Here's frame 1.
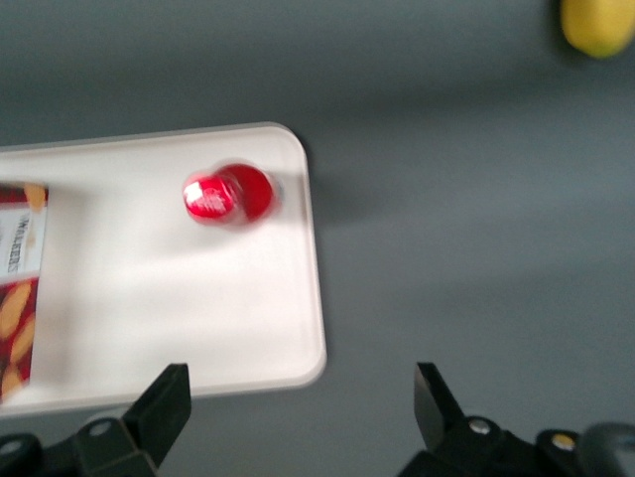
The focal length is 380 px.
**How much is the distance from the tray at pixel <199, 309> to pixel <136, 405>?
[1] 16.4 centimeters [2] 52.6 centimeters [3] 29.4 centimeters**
[3] 29.4 centimeters

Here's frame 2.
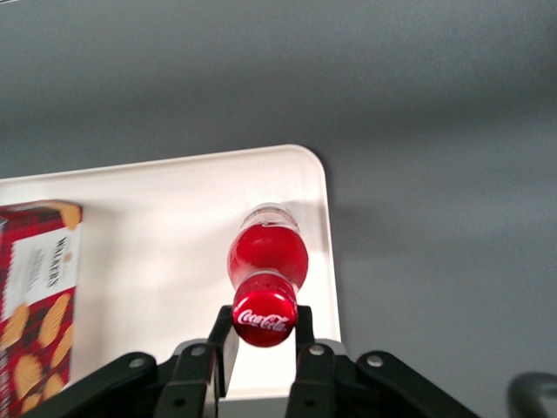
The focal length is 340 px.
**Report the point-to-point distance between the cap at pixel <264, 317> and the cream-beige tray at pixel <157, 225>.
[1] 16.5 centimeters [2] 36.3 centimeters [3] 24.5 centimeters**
[3] 24.5 centimeters

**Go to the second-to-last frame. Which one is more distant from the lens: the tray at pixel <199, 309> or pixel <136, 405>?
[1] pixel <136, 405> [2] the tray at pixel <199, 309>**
[2] the tray at pixel <199, 309>

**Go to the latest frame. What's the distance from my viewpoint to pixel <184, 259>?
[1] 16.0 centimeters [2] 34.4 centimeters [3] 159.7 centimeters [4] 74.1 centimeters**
[2] 34.4 centimeters

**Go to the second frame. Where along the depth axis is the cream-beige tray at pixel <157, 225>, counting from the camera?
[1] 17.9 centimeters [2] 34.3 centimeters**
[2] 34.3 centimeters

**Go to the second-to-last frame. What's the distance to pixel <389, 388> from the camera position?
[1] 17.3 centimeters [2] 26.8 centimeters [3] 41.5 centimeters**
[3] 41.5 centimeters

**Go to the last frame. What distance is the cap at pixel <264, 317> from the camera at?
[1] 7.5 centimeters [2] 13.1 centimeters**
[2] 13.1 centimeters

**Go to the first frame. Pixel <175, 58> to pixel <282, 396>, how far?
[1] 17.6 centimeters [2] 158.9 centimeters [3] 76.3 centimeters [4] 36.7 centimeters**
[4] 36.7 centimeters

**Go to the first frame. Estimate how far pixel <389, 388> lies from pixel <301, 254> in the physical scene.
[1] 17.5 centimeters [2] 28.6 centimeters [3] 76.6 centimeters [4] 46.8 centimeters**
[1] 17.5 centimeters

